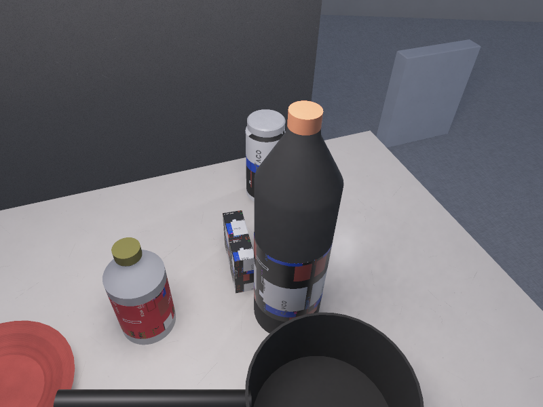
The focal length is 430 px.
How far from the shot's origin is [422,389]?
1.668ft

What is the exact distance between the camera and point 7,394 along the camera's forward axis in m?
0.487

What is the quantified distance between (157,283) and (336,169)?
23.8 cm

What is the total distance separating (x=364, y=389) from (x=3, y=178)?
0.908 m

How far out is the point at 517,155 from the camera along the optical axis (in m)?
2.109

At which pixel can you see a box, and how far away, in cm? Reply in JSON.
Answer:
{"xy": [239, 251], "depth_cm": 55.8}

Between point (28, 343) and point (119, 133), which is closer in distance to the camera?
point (28, 343)

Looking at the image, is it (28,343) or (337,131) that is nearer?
(28,343)

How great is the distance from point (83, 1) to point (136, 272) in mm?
602

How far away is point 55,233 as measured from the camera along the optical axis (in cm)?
66.6

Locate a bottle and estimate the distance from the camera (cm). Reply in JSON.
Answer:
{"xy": [294, 220], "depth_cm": 39.8}

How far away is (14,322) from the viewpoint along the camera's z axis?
1.751 feet

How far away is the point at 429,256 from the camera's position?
2.150 feet

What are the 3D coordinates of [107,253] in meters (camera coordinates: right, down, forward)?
(-0.246, 0.075, 0.641)

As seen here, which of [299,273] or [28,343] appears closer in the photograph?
[299,273]

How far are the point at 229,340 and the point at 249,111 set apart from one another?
0.696m

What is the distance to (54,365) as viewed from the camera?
50.5 centimetres

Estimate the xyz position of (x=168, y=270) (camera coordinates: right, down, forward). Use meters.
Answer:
(-0.149, 0.098, 0.622)

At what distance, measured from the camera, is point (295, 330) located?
478 mm
